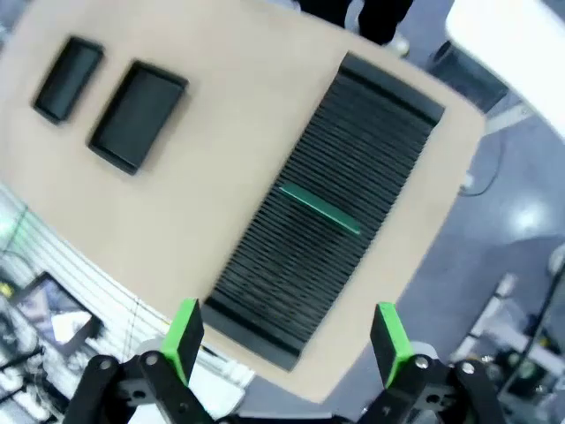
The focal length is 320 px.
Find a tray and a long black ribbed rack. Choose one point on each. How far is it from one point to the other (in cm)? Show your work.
Tray: at (147, 94), depth ≈ 51.5 cm
Long black ribbed rack: at (328, 202), depth ≈ 47.5 cm
Gap in the image plane ≈ 37.8 cm
Depth gap = 51.5 - 47.5 = 4.0 cm
Straight-line distance = √(gap in the image plane² + depth gap²) = √(37.8² + 4.0²) = 38.0 cm
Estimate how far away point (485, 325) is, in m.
1.288
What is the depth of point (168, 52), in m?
0.511
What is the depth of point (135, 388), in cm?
8.4
